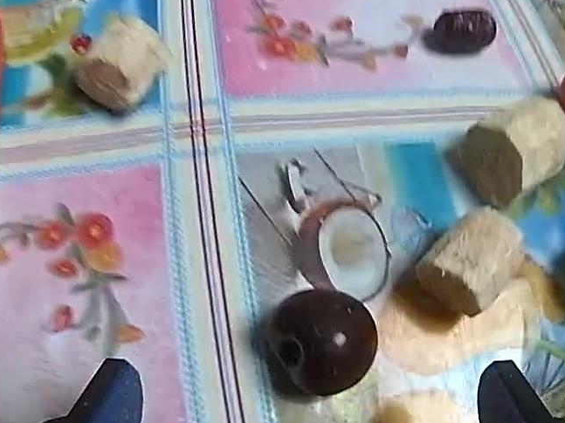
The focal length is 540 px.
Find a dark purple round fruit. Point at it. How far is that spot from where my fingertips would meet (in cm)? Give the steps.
Where the fingertips would meet: at (309, 363), depth ≈ 13.1 cm
Dark purple round fruit: at (323, 339), depth ≈ 12.7 cm
Forward = object depth - fingertip depth = 12.7 - 13.1 = -0.4 cm
Right of the fingertips ≈ 0.3 cm
Down from the fingertips ≈ -0.7 cm
Straight-line distance = √(forward² + right² + down²) = √((-0.4)² + 0.3² + (-0.7)²) = 0.9 cm
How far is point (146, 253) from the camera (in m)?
0.152
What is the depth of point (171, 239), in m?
0.154
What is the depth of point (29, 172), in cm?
15.6
